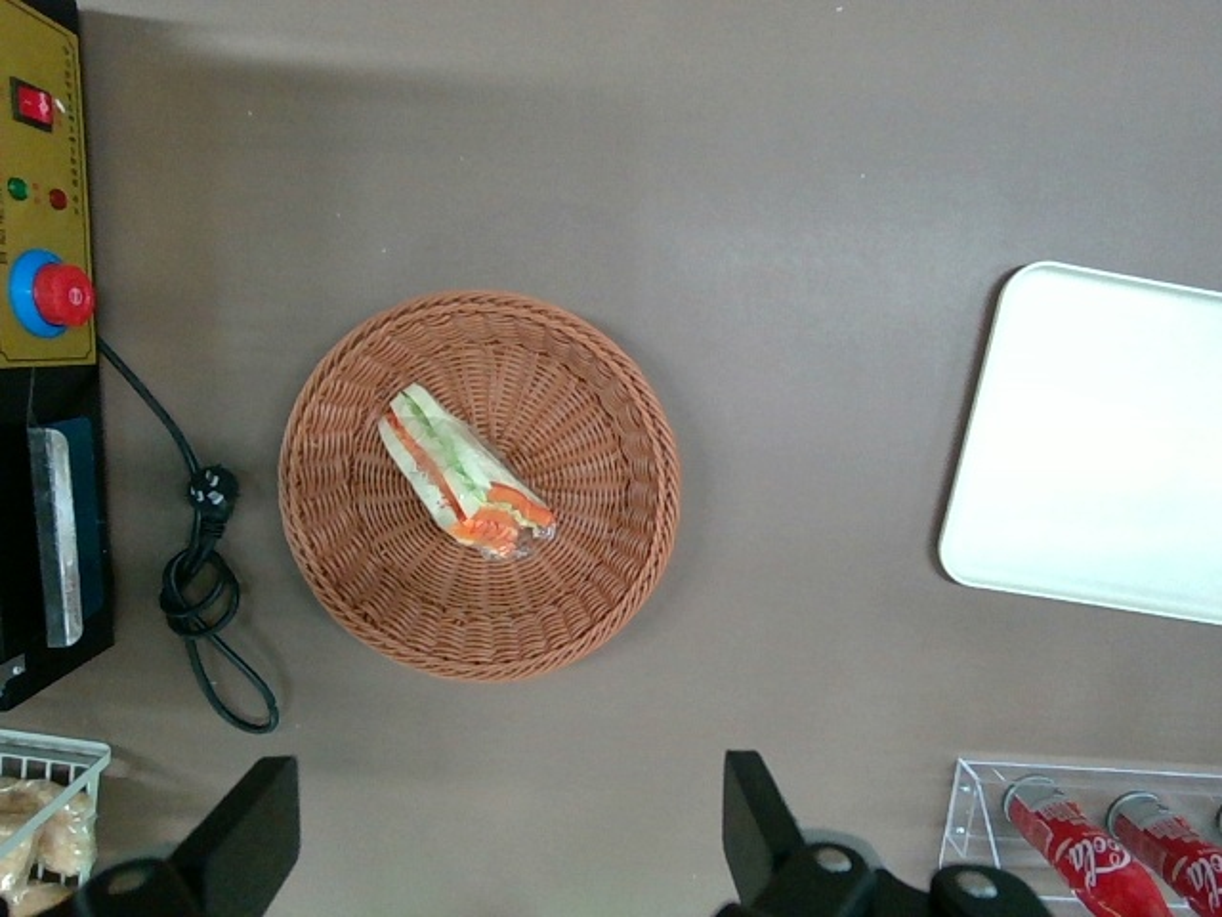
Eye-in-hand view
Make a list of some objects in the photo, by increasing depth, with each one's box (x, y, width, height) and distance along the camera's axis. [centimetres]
1. black yellow control box: [0, 0, 113, 709], 50.4 cm
2. wrapped sandwich: [378, 384, 178, 176], 53.0 cm
3. red soda bottle: [1002, 776, 168, 141], 54.4 cm
4. packaged bread: [0, 778, 97, 99], 55.8 cm
5. round wicker basket: [279, 292, 401, 388], 57.8 cm
6. white plastic basket: [0, 730, 111, 156], 58.8 cm
7. red soda bottle: [1106, 793, 116, 124], 59.8 cm
8. white tray: [939, 262, 283, 361], 61.1 cm
9. clear plastic bin: [939, 758, 283, 159], 65.1 cm

